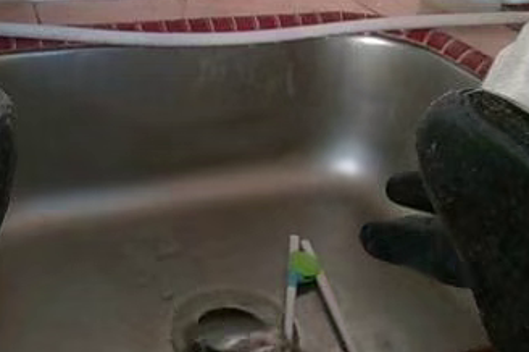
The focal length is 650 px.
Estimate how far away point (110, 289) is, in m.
0.46
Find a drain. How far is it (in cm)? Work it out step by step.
Position in the image: (228, 339)
Endpoints: (171, 338), (281, 338)
Apparent size = 281 - 171 = 110 px
Actual size ≈ 7.2 cm
Distance = focal length * actual size / apparent size = 650 * 7.2 / 110 = 42.5 cm
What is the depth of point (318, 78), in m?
0.54
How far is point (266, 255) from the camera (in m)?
0.49
